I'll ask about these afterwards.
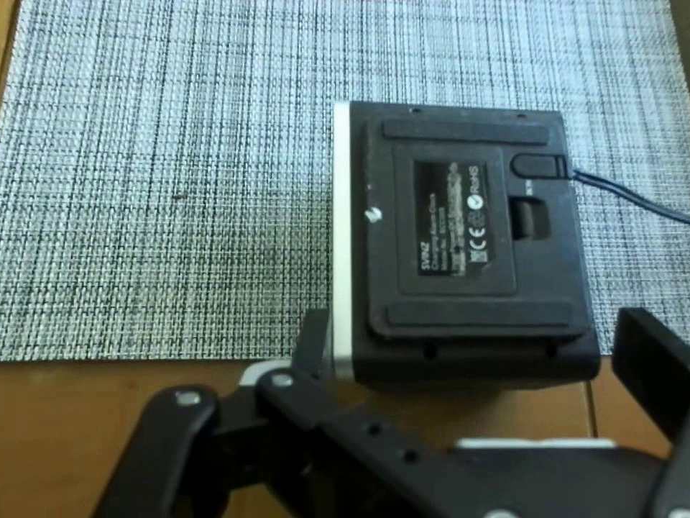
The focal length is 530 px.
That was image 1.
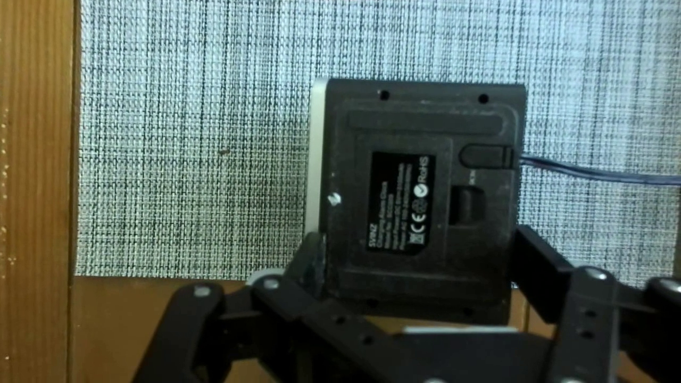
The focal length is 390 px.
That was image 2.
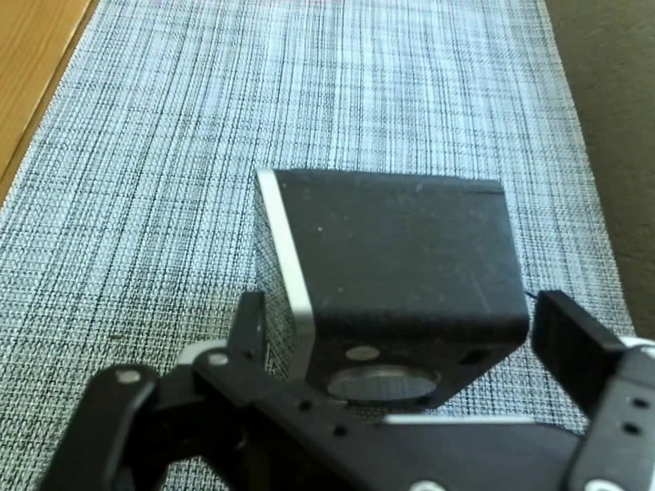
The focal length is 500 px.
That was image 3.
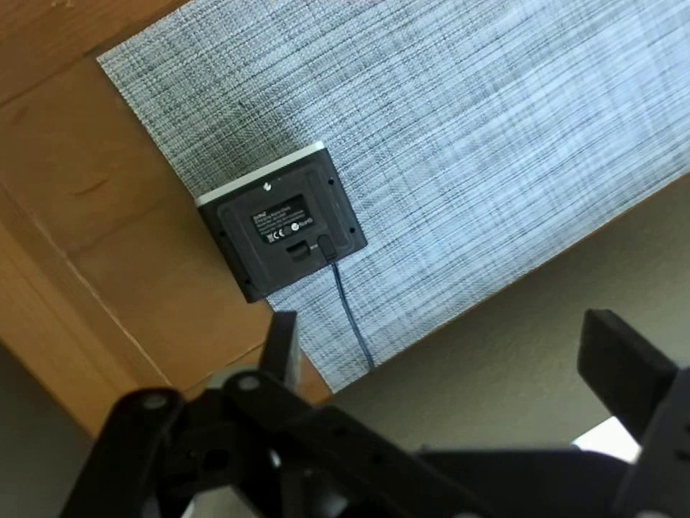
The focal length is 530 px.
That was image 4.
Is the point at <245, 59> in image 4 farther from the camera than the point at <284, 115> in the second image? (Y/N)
Y
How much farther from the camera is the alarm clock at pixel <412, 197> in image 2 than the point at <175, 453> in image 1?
58 mm
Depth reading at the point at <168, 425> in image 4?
99 mm
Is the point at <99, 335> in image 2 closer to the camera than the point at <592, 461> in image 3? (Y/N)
N
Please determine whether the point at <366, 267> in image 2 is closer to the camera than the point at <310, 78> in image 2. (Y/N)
Y
